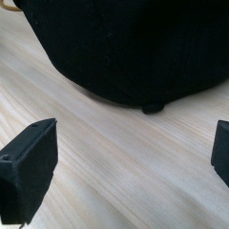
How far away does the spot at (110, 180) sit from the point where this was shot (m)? approx. 0.130 metres
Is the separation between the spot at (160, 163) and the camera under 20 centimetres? yes
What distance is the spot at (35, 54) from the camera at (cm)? approx. 24.0 centimetres
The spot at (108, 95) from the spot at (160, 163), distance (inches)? approx. 2.4 inches
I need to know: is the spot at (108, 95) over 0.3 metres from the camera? no
